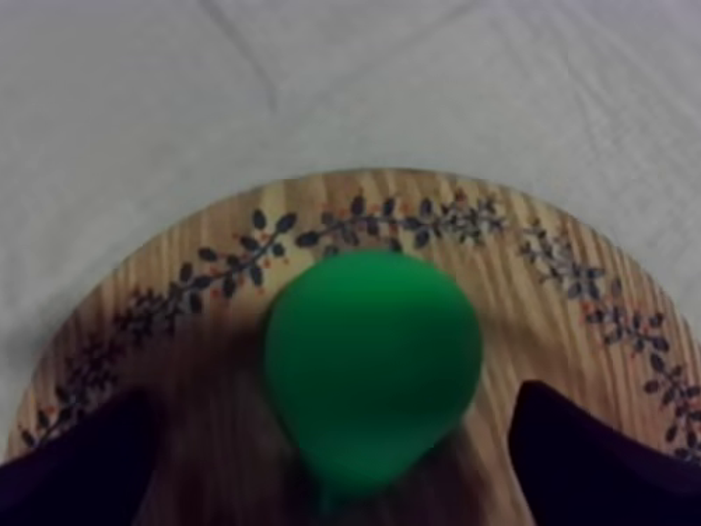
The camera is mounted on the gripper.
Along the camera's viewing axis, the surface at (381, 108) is 24 centimeters out.
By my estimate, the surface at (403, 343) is 17 centimeters from the camera.
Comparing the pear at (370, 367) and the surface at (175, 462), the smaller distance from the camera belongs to the pear at (370, 367).
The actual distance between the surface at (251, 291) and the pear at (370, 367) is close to 7 centimeters.
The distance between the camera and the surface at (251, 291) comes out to 21 centimeters.
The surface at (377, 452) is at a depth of 17 centimeters.
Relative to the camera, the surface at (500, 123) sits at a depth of 24 centimeters.
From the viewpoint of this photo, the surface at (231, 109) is 24 centimeters away.
